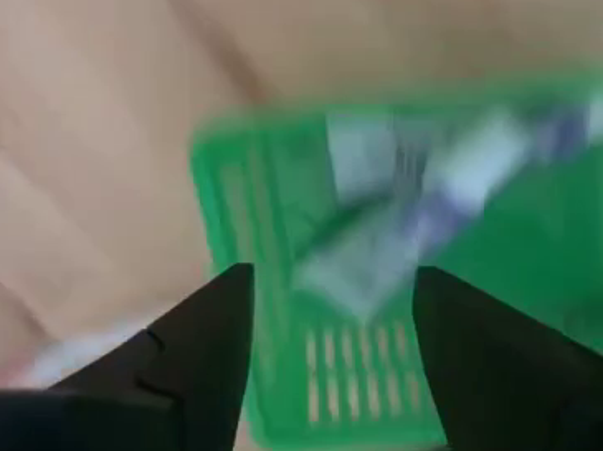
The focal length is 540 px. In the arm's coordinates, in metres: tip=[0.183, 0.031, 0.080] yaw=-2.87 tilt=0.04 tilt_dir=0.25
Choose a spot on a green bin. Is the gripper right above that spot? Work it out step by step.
Green bin: pixel (498, 242)
Spot straight below the gripper: (336, 168)
Gap right in the picture: about 0.062 m
Gap up in the picture: about -0.032 m
Picture right, in the arm's axes = (cos(yaw), sin(yaw)) = (cos(-2.87), sin(-2.87)) = (-0.963, -0.268)
Picture up, in the arm's axes = (-sin(yaw), cos(yaw)) = (0.268, -0.963)
Move = gap right * picture right + gap up * picture up = 0.062 * (-0.963, -0.268) + (-0.032) * (0.268, -0.963) = (-0.068, 0.014) m
New position = tip + move = (0.183, 0.031) + (-0.068, 0.014) = (0.115, 0.045) m
Length of the move = sqrt((-0.068)^2 + 0.014^2) = 0.069 m
Lined up (within 0.02 m)? 0.069 >= 0.02, so no
